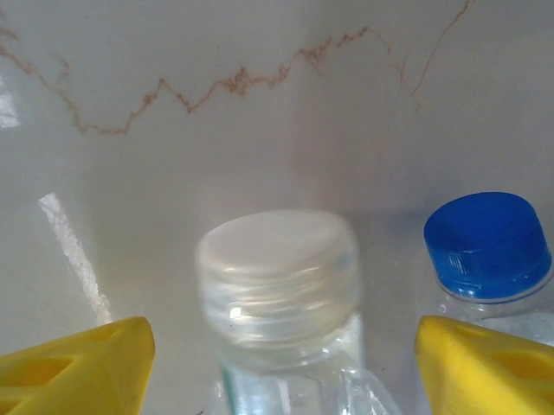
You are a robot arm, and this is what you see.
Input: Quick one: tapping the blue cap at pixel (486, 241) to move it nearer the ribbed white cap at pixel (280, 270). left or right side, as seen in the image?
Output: right
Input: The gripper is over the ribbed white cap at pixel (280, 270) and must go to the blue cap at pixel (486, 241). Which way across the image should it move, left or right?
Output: right
